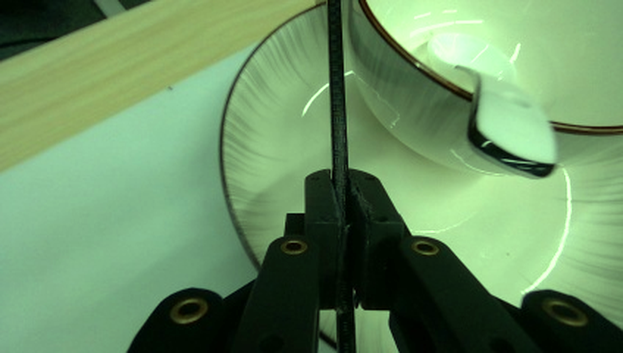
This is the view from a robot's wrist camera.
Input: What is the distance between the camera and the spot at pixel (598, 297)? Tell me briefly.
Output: 118 mm from the camera.
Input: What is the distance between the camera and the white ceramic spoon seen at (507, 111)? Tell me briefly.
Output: 67 mm from the camera.
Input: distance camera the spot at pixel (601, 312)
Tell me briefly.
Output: Estimated at 114 mm.
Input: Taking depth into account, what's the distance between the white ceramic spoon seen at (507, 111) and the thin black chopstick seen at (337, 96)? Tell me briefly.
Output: approx 47 mm
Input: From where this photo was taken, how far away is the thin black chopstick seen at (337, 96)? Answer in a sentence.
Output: The camera is 98 mm from the thin black chopstick seen at (337, 96).
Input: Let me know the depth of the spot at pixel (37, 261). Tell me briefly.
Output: 131 mm from the camera.
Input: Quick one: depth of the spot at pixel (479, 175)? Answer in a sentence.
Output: Its depth is about 154 mm.
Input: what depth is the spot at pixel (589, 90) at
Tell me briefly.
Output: Approximately 126 mm.
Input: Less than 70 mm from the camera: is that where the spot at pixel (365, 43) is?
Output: No.
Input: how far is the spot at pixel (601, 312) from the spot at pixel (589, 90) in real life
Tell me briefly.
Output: Around 84 mm, point to point.
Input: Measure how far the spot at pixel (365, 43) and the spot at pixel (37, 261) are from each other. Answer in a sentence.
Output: That's roughly 155 mm.
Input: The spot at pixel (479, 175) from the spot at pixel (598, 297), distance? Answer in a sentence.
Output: That's roughly 63 mm.
